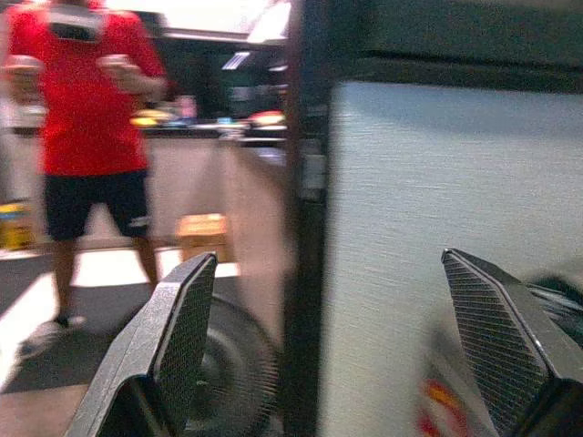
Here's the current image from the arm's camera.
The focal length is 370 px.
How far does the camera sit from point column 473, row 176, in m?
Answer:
0.452 m
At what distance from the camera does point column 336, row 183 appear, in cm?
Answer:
41.0 cm
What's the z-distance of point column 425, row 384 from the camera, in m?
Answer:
0.361 m
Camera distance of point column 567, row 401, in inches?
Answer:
2.6 in
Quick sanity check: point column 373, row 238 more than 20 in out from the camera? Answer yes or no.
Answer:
no
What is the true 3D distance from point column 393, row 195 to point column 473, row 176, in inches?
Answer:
4.3 in
